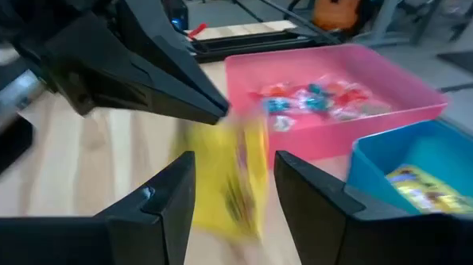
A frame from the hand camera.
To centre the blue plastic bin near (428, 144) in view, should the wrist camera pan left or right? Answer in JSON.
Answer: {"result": "right"}
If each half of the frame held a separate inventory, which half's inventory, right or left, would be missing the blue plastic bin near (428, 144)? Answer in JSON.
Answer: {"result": "left"}
